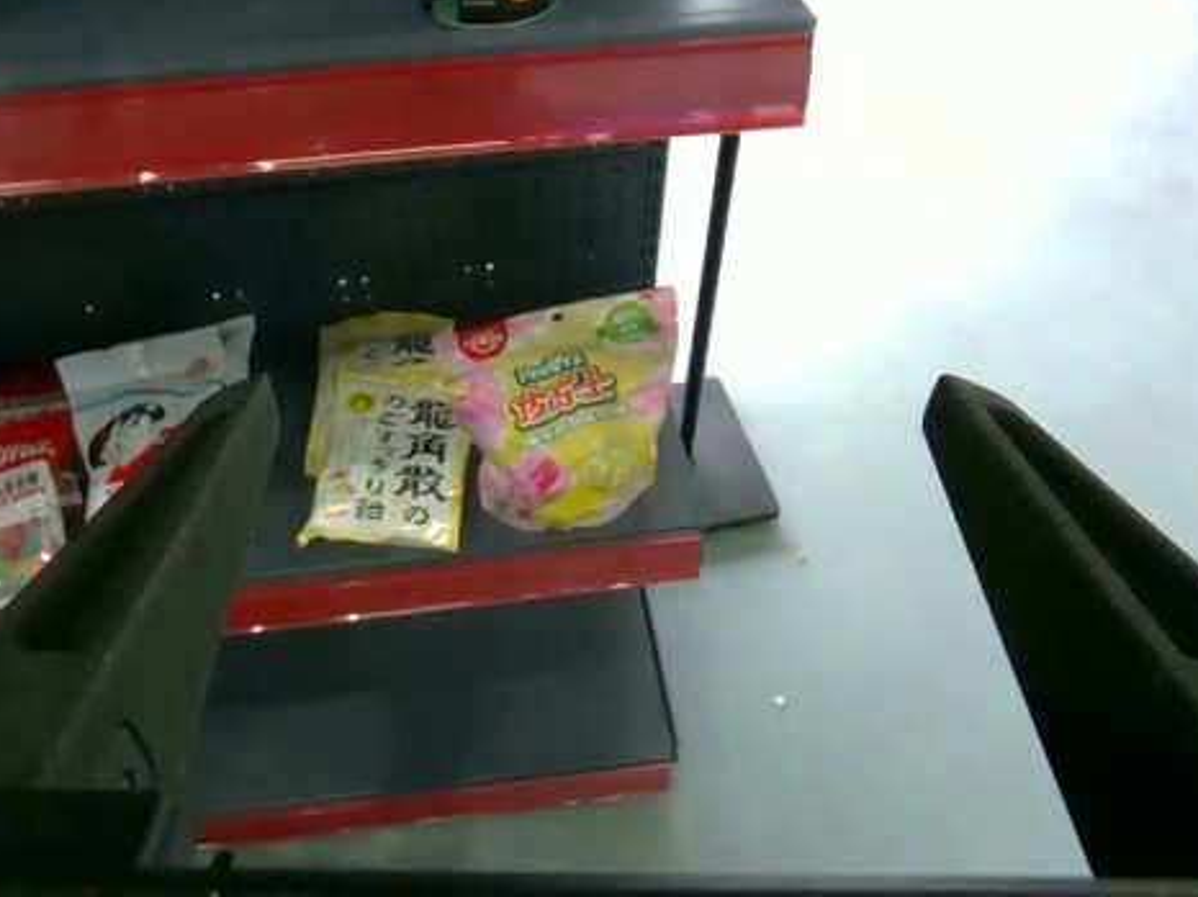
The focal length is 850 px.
Would a ruler show the yellow packet at pixel column 561, row 371 as wider than 20 centimeters?
[1] No
[2] Yes
1
Measure the yellow packet at pixel column 561, row 371 to the white packet at pixel column 137, row 384, straight line.
[1] 40 centimeters
[2] 77 centimeters
1
From this vantage point, how far off is the white packet at pixel column 137, row 384?
[1] 20 centimeters
[2] 10 centimeters
[3] 75 centimeters
[4] 38 centimeters
3
